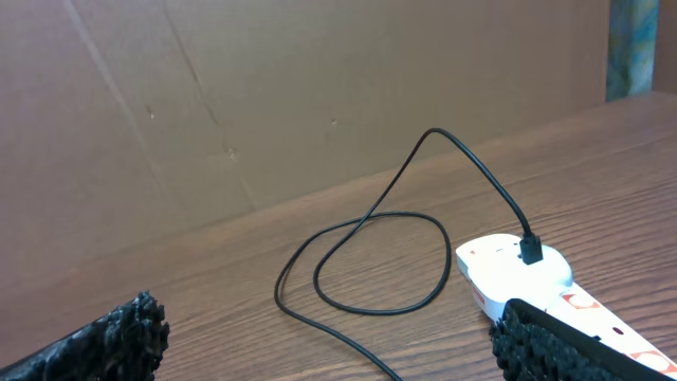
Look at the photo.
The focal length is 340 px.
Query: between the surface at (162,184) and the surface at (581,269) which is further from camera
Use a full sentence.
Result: In this photo, of the surface at (162,184) and the surface at (581,269), the more distant one is the surface at (162,184).
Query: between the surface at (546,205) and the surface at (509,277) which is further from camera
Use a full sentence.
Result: In this photo, of the surface at (546,205) and the surface at (509,277), the more distant one is the surface at (546,205).
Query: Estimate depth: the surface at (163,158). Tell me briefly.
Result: The depth of the surface at (163,158) is 24.1 inches.
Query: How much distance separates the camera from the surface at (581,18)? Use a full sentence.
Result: In this image, the depth of the surface at (581,18) is roughly 21.8 inches.
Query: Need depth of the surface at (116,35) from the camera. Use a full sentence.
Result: Measured from the camera, the surface at (116,35) is 21.2 inches away.
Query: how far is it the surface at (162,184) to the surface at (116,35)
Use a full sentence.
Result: A straight line from the surface at (162,184) to the surface at (116,35) would be 10.0 inches long.
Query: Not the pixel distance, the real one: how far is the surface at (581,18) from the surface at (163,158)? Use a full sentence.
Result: The 3D distance between the surface at (581,18) and the surface at (163,158) comes to 29.3 inches.
